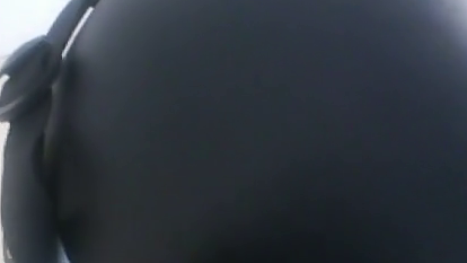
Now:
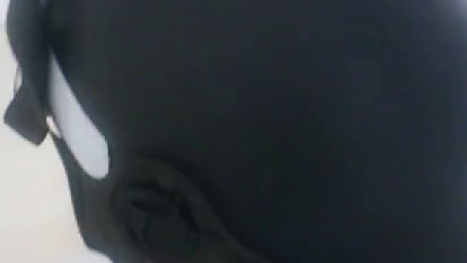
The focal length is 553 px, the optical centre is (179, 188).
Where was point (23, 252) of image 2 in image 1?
out of view
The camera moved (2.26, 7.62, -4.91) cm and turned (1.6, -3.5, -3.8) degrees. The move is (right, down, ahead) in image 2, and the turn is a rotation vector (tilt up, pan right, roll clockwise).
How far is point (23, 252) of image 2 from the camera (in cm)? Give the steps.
Match in image 1: out of view, so can't triangulate
Depth ≈ 51.2 cm
